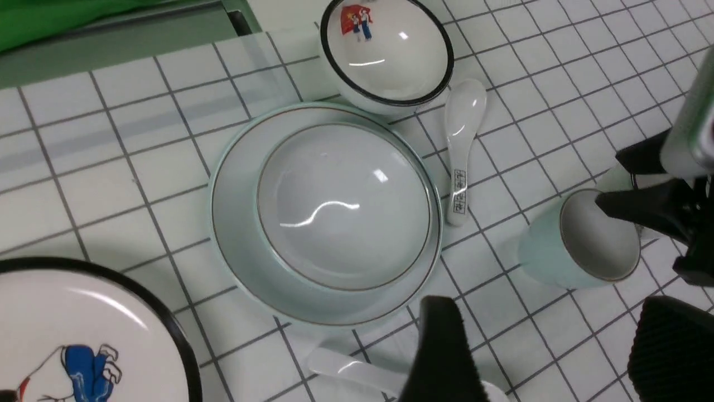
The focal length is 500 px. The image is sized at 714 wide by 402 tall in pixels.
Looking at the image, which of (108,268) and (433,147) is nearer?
(108,268)

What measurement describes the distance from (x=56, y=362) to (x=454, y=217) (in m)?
0.301

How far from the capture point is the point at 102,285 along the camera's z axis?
31.4cm

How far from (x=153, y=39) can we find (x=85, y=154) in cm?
11.0

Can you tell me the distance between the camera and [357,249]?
0.374 metres

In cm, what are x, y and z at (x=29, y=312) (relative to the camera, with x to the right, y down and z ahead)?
(-20.0, 6.4, 30.7)

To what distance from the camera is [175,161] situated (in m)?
0.376

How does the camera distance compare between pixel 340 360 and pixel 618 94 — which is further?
pixel 618 94

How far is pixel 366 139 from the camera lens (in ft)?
1.234

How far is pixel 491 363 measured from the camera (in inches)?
15.50

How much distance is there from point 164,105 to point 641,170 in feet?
1.161

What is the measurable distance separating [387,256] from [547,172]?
0.679ft

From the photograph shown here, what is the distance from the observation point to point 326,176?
390 millimetres

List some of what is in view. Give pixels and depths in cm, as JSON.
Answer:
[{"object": "plate", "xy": [235, 224], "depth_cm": 36.0}]

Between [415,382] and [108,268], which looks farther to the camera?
[108,268]

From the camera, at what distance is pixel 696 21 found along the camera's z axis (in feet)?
2.097

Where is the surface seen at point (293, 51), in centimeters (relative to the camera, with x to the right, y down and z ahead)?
(-5.6, -13.5, 43.8)

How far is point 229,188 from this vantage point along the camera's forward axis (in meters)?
0.366
